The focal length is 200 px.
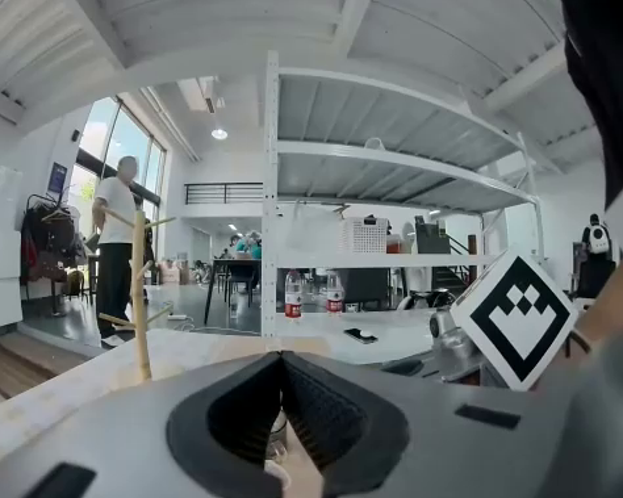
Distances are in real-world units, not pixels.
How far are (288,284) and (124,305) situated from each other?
61.30 inches

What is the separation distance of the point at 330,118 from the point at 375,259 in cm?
92.8

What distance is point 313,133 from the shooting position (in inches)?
50.45

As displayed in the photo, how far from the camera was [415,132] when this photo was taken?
1.220m

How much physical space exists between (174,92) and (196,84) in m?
0.719

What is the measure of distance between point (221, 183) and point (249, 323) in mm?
6195

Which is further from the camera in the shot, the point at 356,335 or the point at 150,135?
the point at 150,135

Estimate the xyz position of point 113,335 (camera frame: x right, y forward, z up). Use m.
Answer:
(-1.643, 1.093, -0.744)

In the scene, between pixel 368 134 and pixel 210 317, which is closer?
pixel 368 134

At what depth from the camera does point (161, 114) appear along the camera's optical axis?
13.057ft

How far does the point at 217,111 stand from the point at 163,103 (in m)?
1.691

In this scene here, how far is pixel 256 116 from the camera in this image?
221.34 inches

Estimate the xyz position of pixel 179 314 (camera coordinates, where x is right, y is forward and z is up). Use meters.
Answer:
(-1.658, 2.100, -0.846)

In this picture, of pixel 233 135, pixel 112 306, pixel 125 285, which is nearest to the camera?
pixel 112 306

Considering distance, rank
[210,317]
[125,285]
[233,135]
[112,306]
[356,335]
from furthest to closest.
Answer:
[233,135]
[210,317]
[125,285]
[112,306]
[356,335]

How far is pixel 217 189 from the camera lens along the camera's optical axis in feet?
21.828

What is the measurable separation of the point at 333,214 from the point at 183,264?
5.832 m

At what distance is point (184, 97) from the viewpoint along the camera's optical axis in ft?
13.369

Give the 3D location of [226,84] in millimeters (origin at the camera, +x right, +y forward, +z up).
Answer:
(-2042, 4053, 4373)

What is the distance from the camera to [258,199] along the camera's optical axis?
22.873 feet

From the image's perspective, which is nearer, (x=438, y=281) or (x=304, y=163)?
(x=304, y=163)

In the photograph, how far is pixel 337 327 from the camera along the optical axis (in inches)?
39.47

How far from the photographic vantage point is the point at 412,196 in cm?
134.3
